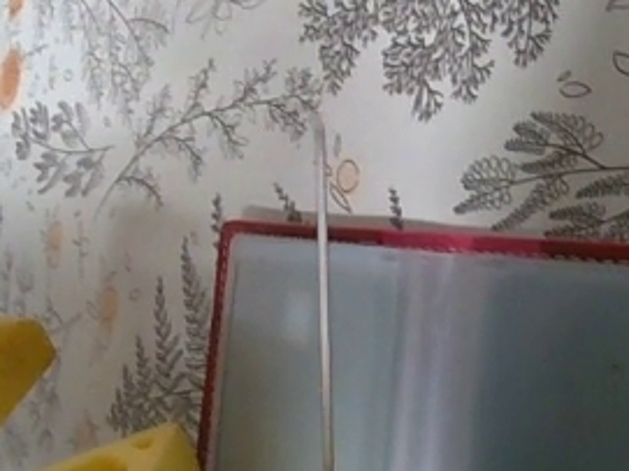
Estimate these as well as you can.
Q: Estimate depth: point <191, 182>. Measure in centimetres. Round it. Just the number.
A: 26
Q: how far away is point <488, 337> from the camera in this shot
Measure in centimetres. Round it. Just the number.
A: 16
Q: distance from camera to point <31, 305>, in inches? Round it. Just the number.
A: 14
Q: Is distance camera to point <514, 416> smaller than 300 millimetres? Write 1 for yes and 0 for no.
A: 1
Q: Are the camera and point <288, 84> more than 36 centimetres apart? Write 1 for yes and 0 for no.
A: 0
